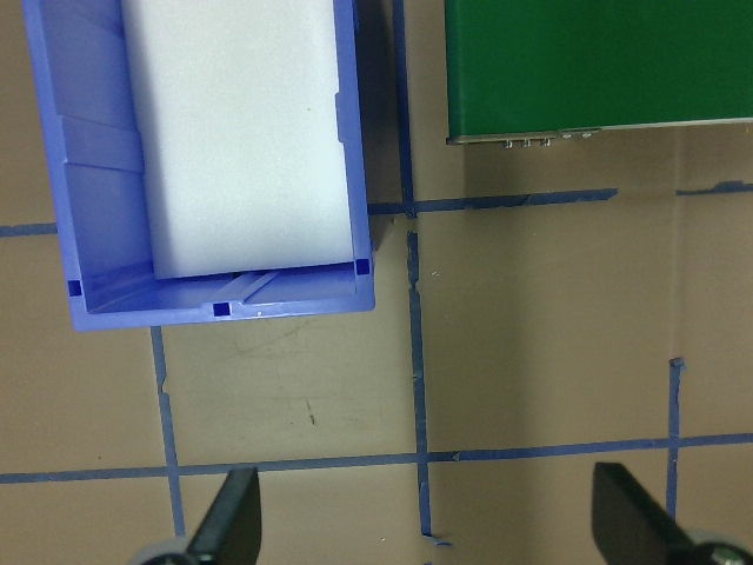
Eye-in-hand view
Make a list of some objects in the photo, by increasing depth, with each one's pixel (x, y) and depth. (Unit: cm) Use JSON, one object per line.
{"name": "blue plastic bin", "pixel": [95, 158], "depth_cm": 37.8}
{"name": "green box", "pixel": [517, 68], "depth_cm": 39.7}
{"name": "white foam sheet", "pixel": [234, 102], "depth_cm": 43.7}

